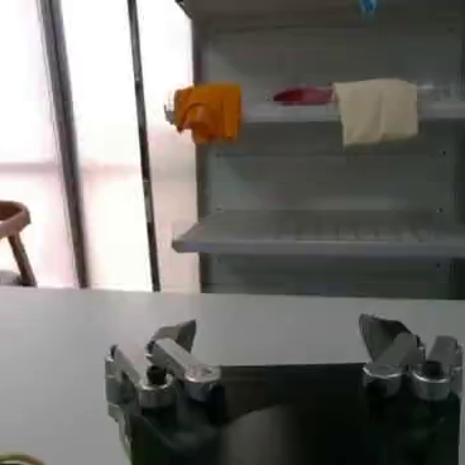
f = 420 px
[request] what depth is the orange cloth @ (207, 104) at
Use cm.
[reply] 110.0 centimeters.
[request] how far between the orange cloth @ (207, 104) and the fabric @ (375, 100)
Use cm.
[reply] 43.3 centimeters.
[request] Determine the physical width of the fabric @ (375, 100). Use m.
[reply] 0.188 meters.
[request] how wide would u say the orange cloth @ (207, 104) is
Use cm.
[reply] 18.3 centimeters.
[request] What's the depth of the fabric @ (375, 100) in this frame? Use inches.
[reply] 41.5 inches.
